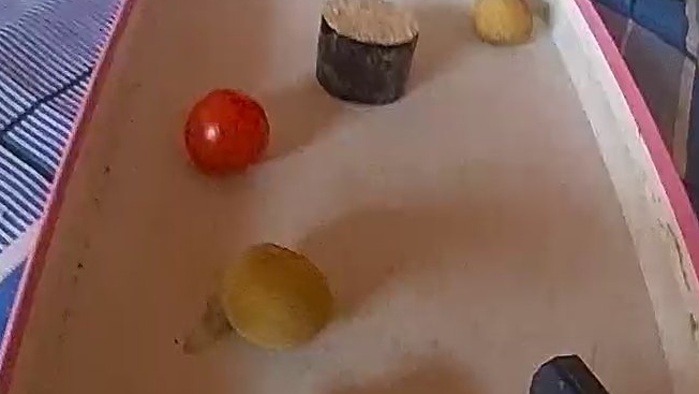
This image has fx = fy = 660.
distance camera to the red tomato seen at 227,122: 0.189 m
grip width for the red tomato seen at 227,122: 0.024 m
